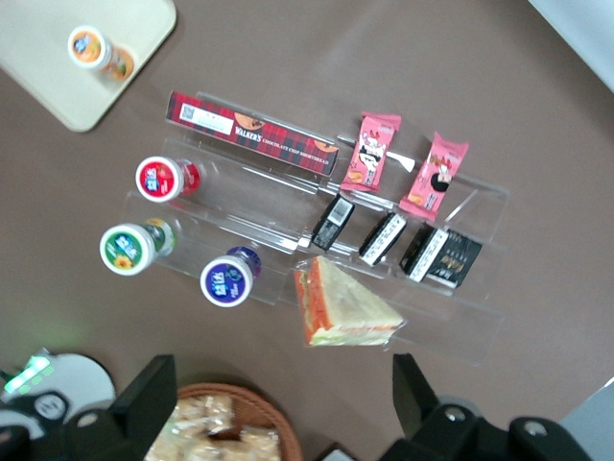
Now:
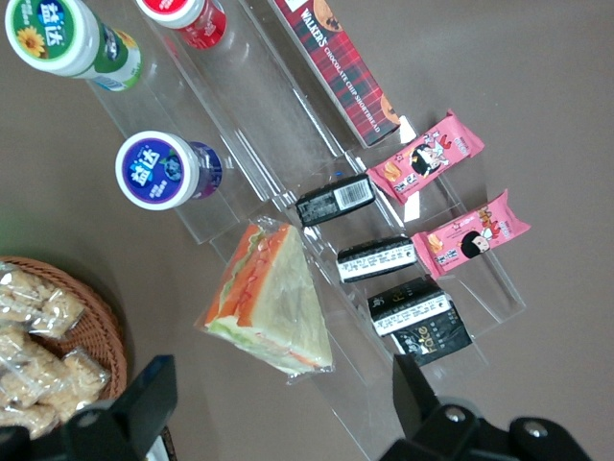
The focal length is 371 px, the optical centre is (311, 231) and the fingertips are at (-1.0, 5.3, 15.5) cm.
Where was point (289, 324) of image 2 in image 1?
[355, 312]
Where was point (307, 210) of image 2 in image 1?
[321, 240]
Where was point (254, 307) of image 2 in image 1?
[328, 315]
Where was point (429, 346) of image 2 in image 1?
[456, 266]
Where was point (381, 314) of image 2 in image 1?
[410, 268]
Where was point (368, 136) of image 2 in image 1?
[325, 170]
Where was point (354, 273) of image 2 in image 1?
[375, 256]
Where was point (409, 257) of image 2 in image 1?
[400, 223]
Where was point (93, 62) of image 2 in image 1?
[155, 249]
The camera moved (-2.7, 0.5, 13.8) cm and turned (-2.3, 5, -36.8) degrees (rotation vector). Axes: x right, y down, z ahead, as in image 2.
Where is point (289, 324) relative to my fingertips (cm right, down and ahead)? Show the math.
Same point in image 1: (355, 312)
Lens distortion: small
Corrected for the turn = (355, 312) rotated by (2.3, -5, 36.8) degrees = (272, 298)
Parallax in y = 298 - 324 = -26 px
Pixels from centre = 298 - 231 = 67 px
Depth = (focal length * move down - pixels from centre * move ahead) / parallax = (371 * 0.5 - 67 * 13.8) / (-26) = (185.5 - 924.6) / (-26) = -739.1 / (-26) = 28.4 cm
Right of the camera = (x - centre x) * depth / focal length = (289 - 311) * 28.4 / 371 = -1.7 cm
Down from the camera = (y - centre y) * depth / focal length = (324 - 231) * 28.4 / 371 = 7.1 cm
From the fingertips = (right, down, depth) - fingertips = (-1.7, 7.1, 28.4) - (-1.0, 5.3, 15.5) = (-0.7, 1.8, 12.9) cm
Between the fingers? no
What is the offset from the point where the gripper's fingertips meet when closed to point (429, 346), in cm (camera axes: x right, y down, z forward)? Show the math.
Same point in image 1: (456, 266)
Lens distortion: small
Corrected for the turn = (456, 266) rotated by (2.3, -5, 36.8) degrees = (378, 319)
Parallax in x = 378 - 429 = -51 px
Pixels from centre = 378 - 311 = 67 px
Depth = (focal length * move right - pixels from centre * move ahead) / parallax = (371 * (-2.7) - 67 * 13.8) / (-51) = (-1001.7 - 924.6) / (-51) = -1926.3 / (-51) = 37.8 cm
Right of the camera: about 12.2 cm
Down from the camera: about 11.9 cm
From the fingertips = (right, down, depth) - fingertips = (12.2, 11.9, 37.8) - (-1.0, 5.3, 15.5) = (13.2, 6.6, 22.3) cm
Between the fingers? no
